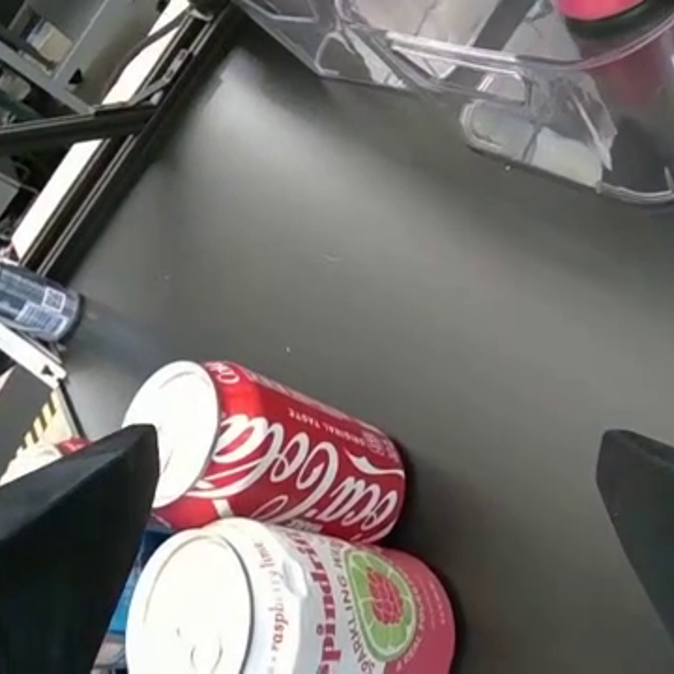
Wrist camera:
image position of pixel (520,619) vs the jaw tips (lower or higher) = Lower.
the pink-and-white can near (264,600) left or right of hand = Left.
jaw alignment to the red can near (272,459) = Left: 29 mm, down: 60 mm.
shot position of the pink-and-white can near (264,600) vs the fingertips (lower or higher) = Lower.
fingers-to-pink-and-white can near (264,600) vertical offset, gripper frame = Down: 76 mm.
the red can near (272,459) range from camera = 216 mm.
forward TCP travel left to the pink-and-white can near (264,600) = 42 mm.
